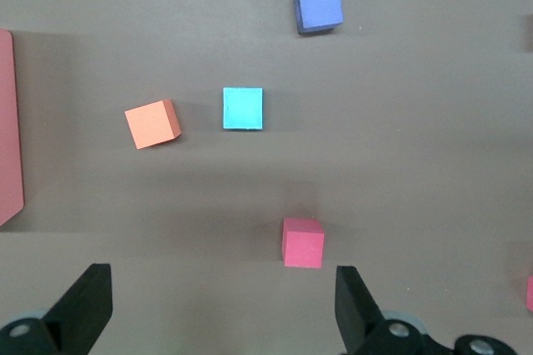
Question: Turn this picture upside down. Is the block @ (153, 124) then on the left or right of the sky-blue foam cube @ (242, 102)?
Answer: Right.

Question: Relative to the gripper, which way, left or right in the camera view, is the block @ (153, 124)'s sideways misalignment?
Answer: Left.

